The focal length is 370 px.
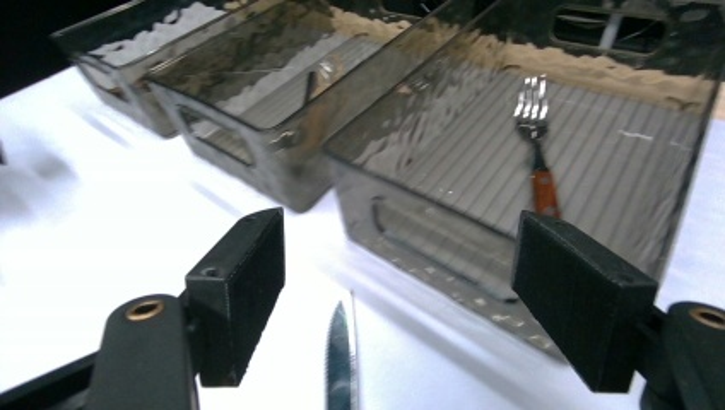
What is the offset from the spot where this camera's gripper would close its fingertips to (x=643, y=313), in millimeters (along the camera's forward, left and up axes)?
(-47, -41, -11)

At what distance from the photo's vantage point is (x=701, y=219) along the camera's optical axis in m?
0.23

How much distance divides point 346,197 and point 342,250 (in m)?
0.05

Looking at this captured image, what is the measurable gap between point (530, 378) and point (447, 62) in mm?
208

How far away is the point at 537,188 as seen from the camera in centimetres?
24.3

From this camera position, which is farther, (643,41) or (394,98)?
(643,41)

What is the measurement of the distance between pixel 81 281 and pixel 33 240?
77 mm

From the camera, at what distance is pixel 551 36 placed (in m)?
0.32

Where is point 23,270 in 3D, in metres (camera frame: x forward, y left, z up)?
(0.274, 0.251, -0.048)

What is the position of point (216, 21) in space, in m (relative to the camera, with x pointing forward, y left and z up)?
(0.350, 0.138, 0.176)

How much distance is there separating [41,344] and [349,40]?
405mm

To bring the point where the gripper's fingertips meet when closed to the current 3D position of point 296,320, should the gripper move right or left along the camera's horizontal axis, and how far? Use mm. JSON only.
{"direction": "left", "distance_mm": 47}

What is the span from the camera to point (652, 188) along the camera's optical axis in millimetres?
244

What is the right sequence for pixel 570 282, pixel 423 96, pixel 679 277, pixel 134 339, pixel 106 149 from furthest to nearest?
pixel 106 149, pixel 423 96, pixel 679 277, pixel 570 282, pixel 134 339

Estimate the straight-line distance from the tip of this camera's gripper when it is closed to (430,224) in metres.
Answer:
0.07

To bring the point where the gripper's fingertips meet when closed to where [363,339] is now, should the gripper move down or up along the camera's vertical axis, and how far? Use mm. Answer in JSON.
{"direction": "down", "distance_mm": 65}

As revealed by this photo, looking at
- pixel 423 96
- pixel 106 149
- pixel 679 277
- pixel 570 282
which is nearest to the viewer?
pixel 570 282

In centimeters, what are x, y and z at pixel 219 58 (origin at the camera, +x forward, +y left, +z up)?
(33.2, 12.7, 13.3)

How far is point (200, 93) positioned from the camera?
0.33 meters

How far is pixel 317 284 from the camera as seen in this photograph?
23.1 cm

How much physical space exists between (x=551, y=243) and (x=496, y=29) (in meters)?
0.29

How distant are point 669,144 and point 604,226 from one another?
0.10 metres

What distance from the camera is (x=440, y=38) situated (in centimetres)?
32.0

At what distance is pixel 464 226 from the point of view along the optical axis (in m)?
0.16

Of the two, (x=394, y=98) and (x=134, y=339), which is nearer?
(x=134, y=339)

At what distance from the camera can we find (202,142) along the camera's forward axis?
29.6 centimetres

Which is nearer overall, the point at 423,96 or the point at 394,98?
the point at 394,98
